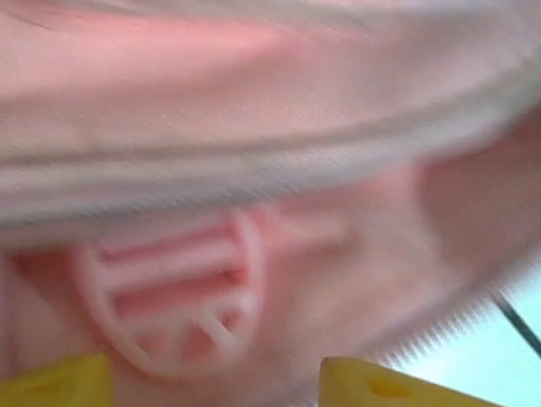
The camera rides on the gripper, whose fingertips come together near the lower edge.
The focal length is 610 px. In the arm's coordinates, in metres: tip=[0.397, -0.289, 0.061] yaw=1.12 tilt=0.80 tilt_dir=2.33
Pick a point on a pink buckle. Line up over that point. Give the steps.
Pink buckle: at (173, 308)
Going straight down, the gripper lands at: (192, 382)
Error right in the image: about -0.003 m
Error up in the image: about 0.012 m
Image right, in the arm's axes = (cos(yaw), sin(yaw)) = (cos(1.12), sin(1.12)) = (0.436, 0.900)
Image up, in the arm's axes = (-sin(yaw), cos(yaw)) = (-0.900, 0.436)
Move = error right * image right + error up * image up = -0.003 * (0.436, 0.900) + 0.012 * (-0.900, 0.436) = (-0.012, 0.003) m
Target = tip + move = (0.397, -0.289) + (-0.012, 0.003) = (0.385, -0.286) m
Length of the move = sqrt((-0.012)^2 + 0.003^2) = 0.012 m
Lined up already (within 0.02 m)? 0.012 < 0.02, so yes
